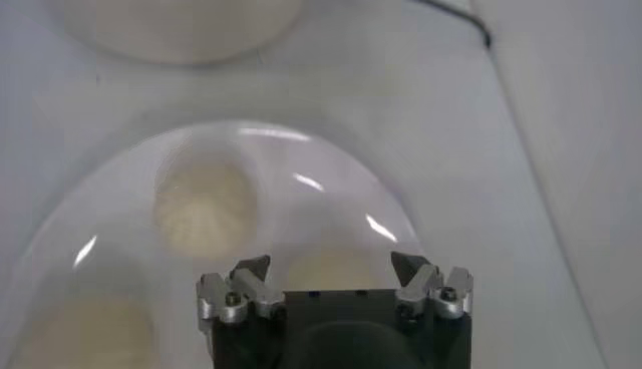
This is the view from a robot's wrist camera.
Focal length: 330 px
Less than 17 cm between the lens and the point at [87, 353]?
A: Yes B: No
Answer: B
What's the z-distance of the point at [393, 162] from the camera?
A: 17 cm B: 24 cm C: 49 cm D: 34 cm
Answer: D
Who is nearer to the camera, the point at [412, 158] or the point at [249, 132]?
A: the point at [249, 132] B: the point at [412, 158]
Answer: A
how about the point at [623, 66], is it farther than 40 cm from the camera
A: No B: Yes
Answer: A
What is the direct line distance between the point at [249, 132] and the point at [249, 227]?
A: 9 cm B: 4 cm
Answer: A
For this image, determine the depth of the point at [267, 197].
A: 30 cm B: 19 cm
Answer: A
